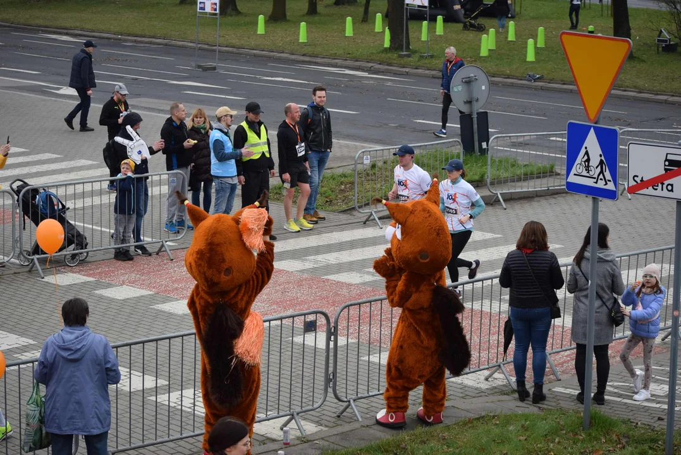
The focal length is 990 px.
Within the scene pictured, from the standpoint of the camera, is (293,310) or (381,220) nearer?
(293,310)

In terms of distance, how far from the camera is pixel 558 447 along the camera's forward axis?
724cm

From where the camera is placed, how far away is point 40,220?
12734 millimetres

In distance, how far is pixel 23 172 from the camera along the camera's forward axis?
17938 millimetres

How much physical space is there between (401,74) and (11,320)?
24484mm

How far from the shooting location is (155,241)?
13.5 meters

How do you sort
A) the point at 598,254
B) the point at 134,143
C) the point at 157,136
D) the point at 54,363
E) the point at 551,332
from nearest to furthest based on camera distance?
1. the point at 54,363
2. the point at 598,254
3. the point at 551,332
4. the point at 134,143
5. the point at 157,136

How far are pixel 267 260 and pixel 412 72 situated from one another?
27541 mm

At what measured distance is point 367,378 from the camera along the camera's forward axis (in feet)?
29.4

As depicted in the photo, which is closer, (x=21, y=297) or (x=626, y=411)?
(x=626, y=411)

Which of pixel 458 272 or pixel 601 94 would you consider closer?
pixel 601 94

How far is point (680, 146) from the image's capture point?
23.1 feet

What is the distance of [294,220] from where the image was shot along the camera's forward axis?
15.3 m

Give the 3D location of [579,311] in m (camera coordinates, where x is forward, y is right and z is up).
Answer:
(8.52, 2.06, -0.72)

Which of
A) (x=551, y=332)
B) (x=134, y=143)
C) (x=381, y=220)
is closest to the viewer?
(x=551, y=332)

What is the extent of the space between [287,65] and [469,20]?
11617 millimetres

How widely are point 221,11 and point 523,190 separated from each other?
34874 millimetres

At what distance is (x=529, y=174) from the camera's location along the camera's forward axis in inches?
707

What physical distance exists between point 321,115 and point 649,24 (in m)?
32.7

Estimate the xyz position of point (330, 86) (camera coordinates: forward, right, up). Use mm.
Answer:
(29766, -305, 4237)

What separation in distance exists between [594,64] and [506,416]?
284 cm

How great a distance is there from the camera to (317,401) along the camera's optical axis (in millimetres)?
8680

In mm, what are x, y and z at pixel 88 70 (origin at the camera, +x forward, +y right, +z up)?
(21750, -5552, 3458)
